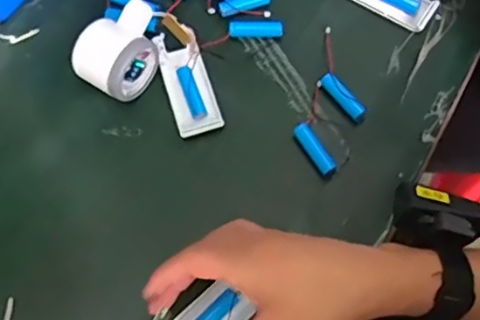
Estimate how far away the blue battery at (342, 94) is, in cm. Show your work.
Edges: (323, 76), (362, 119)
Real size ≈ 5.3 cm
Apparent size = √((362 − 323)² + (119 − 76)²) = 58 px
Focal length ≈ 600 px
Depth = focal length × real size ÷ apparent size = 600 × 5.3 ÷ 58 = 54.8 cm
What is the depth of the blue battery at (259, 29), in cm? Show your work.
Edges: (228, 28), (283, 29)
Real size ≈ 5.3 cm
Apparent size = √((283 − 228)² + (29 − 28)²) = 55 px
Depth = focal length × real size ÷ apparent size = 600 × 5.3 ÷ 55 = 57.8 cm
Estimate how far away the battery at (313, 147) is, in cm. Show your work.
Edges: (297, 125), (333, 175)
Real size ≈ 5.3 cm
Apparent size = √((333 − 297)² + (175 − 125)²) = 62 px
Depth = focal length × real size ÷ apparent size = 600 × 5.3 ÷ 62 = 51.3 cm
